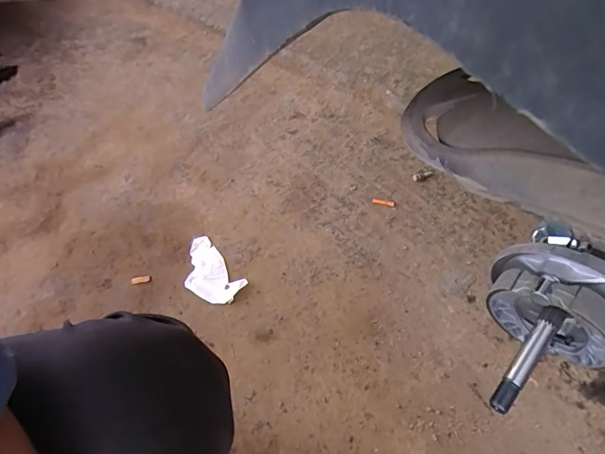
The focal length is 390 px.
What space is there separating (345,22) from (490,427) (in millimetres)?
907

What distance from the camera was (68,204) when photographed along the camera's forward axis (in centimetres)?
80.8

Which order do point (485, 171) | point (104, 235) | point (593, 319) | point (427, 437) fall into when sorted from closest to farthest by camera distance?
1. point (485, 171)
2. point (593, 319)
3. point (427, 437)
4. point (104, 235)

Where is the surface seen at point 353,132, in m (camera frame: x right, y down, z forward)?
(0.109, -0.202, 0.838)

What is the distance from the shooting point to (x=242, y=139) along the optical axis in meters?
0.85

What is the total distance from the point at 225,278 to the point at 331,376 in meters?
0.24

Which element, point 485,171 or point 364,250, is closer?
point 485,171

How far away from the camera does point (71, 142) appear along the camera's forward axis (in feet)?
2.93

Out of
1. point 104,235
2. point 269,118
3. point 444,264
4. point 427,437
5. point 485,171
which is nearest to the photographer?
point 485,171

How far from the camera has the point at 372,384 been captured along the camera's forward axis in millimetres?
556

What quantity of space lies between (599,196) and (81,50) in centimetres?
130.3

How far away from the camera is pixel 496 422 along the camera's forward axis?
0.51 meters

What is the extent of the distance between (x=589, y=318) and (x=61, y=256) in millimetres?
791

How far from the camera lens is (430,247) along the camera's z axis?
2.194 feet

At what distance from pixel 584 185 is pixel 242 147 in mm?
724

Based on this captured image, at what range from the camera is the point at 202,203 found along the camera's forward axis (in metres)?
0.76

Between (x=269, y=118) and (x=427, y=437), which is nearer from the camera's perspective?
(x=427, y=437)

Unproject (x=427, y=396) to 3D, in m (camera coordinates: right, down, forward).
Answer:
(0.173, 0.235, 0.541)

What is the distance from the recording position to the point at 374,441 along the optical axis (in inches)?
20.44

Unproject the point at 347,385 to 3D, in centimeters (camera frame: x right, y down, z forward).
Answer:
(6.4, 22.6, 55.9)

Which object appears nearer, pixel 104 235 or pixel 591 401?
pixel 591 401

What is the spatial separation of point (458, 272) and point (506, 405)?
1.100ft

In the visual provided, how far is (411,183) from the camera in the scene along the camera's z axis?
0.74 meters
